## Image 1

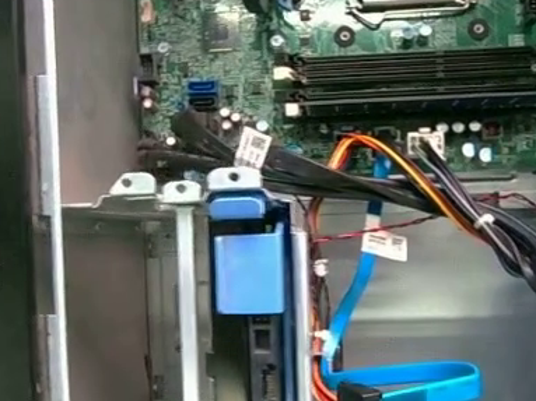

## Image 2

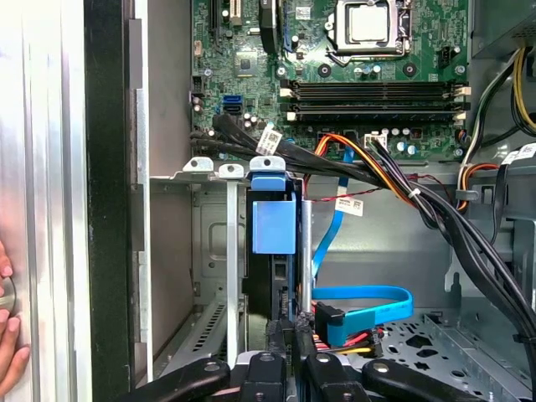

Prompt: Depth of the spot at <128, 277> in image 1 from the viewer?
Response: 306 mm

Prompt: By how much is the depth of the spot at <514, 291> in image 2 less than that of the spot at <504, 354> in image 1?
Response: 126 mm

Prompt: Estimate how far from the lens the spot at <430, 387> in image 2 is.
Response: 96 mm

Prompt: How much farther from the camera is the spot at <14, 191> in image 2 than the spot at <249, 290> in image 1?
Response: 155 mm

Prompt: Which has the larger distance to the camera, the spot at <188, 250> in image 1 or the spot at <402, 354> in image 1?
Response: the spot at <402, 354> in image 1

